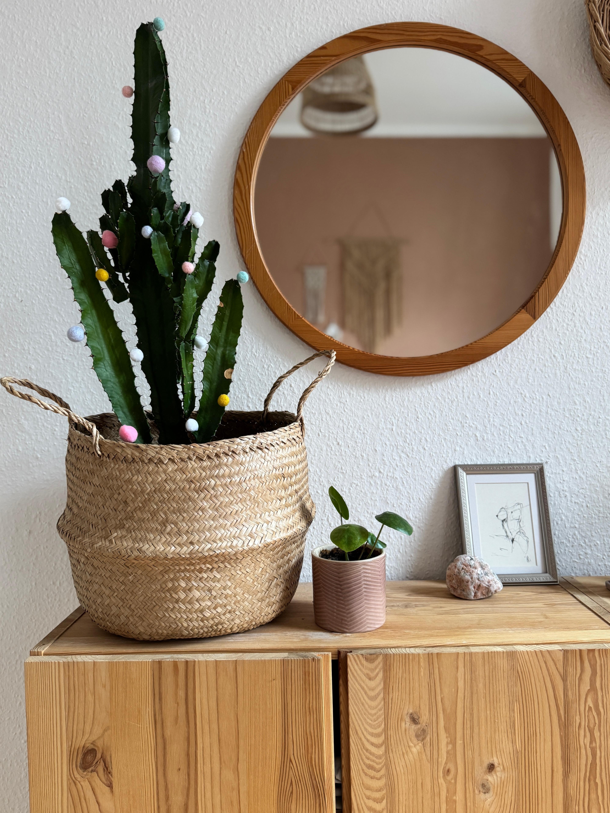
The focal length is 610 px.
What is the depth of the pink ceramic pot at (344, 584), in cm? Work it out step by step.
Endpoints: (323, 547), (323, 628)
Actual span ~ 11.3 cm
Apparent span = 628 - 547 = 81 px
Distance = focal length * actual span / apparent span = 610 * 11.3 / 81 = 85.1 cm
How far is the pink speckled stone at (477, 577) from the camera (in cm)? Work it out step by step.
Endpoints: (446, 582), (501, 582)
Actual span ~ 8.9 cm
Apparent span = 501 - 446 = 55 px
Distance = focal length * actual span / apparent span = 610 * 8.9 / 55 = 98.7 cm
